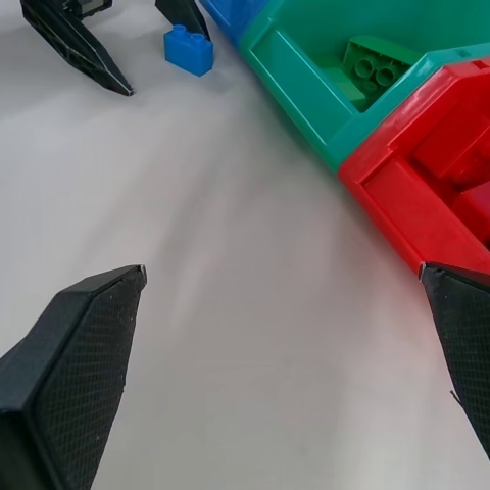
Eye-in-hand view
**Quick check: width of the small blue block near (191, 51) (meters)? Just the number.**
0.033

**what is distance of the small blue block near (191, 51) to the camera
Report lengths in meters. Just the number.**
0.260

